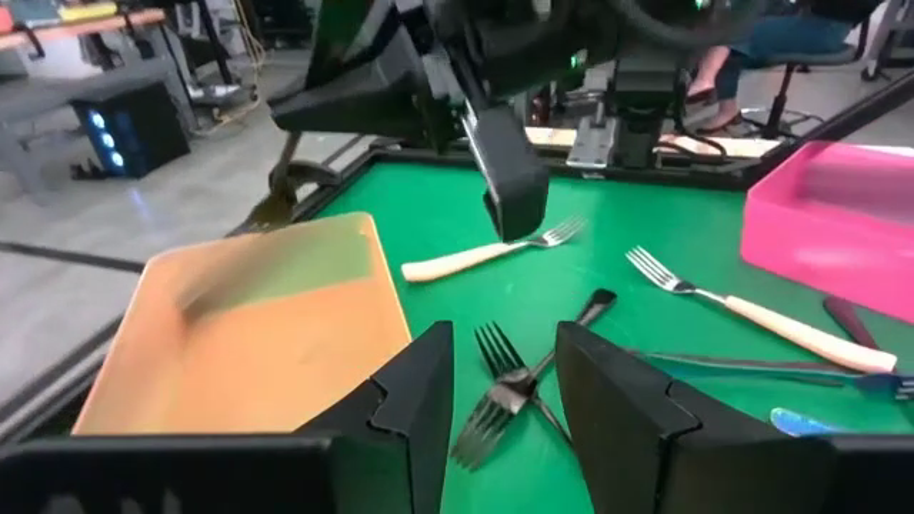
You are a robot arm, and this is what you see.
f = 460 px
Operator: Which of the gripper's sides, left or right, faces away from the cream-handled fork @ (430, 270) from the wrist camera's view?
Robot: right
Operator: To get the cream-handled fork @ (430, 270) closer to the gripper, should someone slide it right or left in the camera image?
Robot: right
